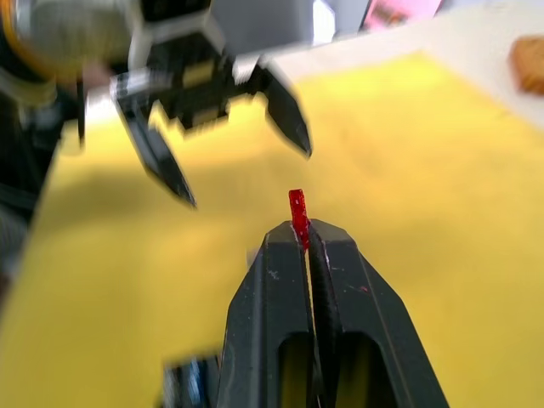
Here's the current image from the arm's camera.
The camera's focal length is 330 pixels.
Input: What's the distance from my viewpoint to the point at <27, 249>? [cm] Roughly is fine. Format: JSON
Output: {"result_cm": 32}
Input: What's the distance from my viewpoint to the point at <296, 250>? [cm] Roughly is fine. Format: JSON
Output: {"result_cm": 7}
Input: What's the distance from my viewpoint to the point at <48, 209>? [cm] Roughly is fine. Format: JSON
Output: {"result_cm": 36}
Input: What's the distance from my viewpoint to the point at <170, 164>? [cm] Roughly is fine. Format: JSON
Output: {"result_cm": 18}
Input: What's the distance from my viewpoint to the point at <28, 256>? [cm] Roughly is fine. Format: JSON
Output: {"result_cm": 31}
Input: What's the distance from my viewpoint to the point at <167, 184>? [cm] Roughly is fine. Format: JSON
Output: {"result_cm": 18}
